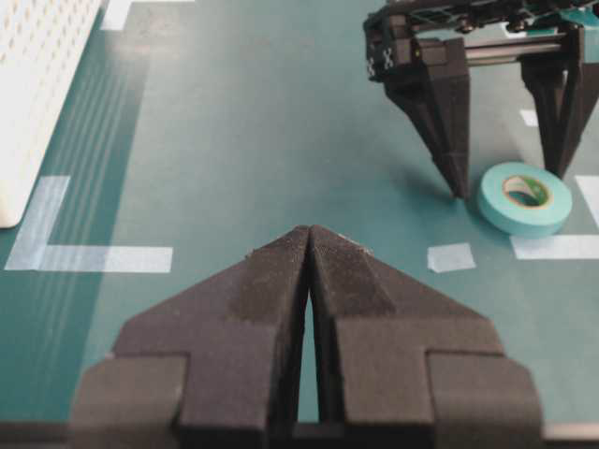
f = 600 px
**Verify: the surface at [99, 111] has smaller depth from the camera than the surface at [34, 307].**
no

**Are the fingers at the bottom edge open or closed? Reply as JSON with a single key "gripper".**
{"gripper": "closed"}

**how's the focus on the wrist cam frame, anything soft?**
It's a little soft overall, but the main shapes are still easy to make out.

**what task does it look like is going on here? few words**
Other gripper picking up or placing a tape roll

**the depth at the surface at [353, 139]?**
391 mm

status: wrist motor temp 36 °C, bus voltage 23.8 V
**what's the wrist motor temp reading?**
The wrist motor is at 36 °C.

**Between the surface at [509, 374] and the surface at [422, 166], what's closest to the camera?**
the surface at [509, 374]

**I need to know which of the surface at [109, 86] and the tape @ [523, 197] is farther from the camera.**
the surface at [109, 86]

